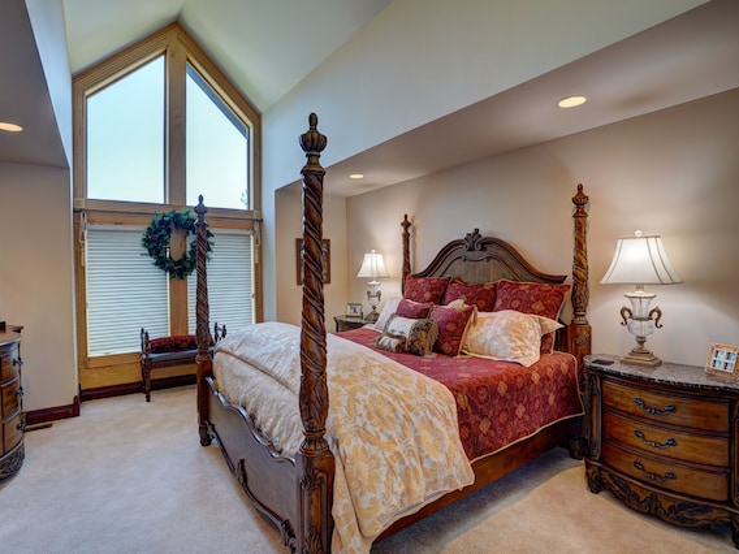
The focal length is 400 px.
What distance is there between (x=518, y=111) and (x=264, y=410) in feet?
8.01

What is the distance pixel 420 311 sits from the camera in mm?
3236

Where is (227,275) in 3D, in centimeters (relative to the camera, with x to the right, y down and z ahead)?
(-190, -3, 517)

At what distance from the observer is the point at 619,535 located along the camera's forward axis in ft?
7.07

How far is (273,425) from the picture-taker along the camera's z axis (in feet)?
6.53

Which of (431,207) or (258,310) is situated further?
(258,310)

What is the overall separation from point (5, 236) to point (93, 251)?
92cm

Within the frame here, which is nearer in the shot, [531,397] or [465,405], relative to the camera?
[465,405]

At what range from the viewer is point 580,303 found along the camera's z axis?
3.01 m

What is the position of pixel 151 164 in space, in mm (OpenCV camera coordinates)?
(-2649, -1366, 4688)

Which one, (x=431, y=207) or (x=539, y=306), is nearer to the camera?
(x=539, y=306)

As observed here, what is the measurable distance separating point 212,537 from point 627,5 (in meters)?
3.27

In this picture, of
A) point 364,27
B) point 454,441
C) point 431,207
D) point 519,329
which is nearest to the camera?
point 454,441

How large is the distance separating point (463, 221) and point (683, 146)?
68.3 inches

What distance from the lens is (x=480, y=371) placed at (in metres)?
2.44

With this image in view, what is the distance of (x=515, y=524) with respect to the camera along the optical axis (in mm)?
2222

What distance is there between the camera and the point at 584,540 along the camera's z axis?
210cm

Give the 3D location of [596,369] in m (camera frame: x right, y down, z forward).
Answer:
(1.42, 0.58, 2.54)

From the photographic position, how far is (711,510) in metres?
2.12

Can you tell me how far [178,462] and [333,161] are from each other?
289cm

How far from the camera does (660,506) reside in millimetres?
2253

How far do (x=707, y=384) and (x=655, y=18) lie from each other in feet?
5.83

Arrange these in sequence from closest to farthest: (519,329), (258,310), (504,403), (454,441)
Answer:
(454,441) → (504,403) → (519,329) → (258,310)
